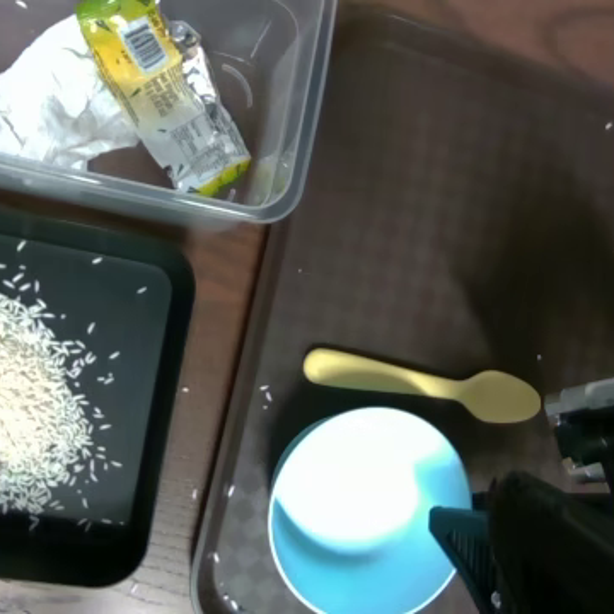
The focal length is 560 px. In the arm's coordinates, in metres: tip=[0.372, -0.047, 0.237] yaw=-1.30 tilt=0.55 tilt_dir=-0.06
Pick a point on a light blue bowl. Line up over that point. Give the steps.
Light blue bowl: at (369, 469)
Spot straight below the gripper: (154, 386)
Offset right in the image: about 0.133 m
Offset up in the image: about -0.051 m
Image right, in the arm's axes = (cos(yaw), sin(yaw)) = (cos(-1.30), sin(-1.30)) = (0.267, -0.964)
Image up, in the arm's axes = (-sin(yaw), cos(yaw)) = (0.964, 0.267)
Move = offset right * image right + offset up * image up = 0.133 * (0.267, -0.964) + (-0.051) * (0.964, 0.267) = (-0.014, -0.142) m
New position = tip + move = (0.372, -0.047) + (-0.014, -0.142) = (0.358, -0.189) m
Length of the move = sqrt((-0.014)^2 + (-0.142)^2) = 0.143 m
Lined up before the move (within 0.02 m)? 0.143 >= 0.02, so no
